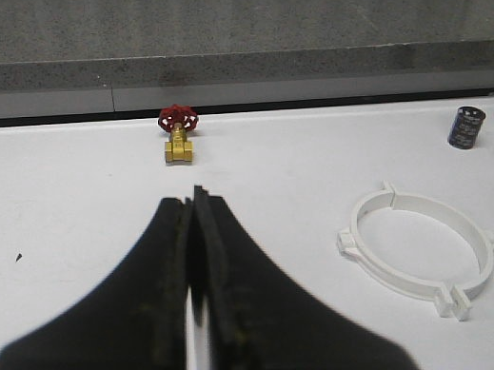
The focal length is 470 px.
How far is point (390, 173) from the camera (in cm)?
54.3
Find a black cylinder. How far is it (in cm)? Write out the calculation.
Pixel: (469, 117)
Opposite edges: (460, 147), (473, 108)
Apparent size = sqrt((473 - 460)^2 + (147 - 108)^2) = 41 px
Actual size: about 5.1 cm
Depth = focal length * actual size / apparent size = 470 * 5.1 / 41 = 58.5 cm
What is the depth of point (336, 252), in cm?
45.2
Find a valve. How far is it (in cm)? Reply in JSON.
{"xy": [177, 120], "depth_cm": 59.6}
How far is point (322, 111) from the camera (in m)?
0.651
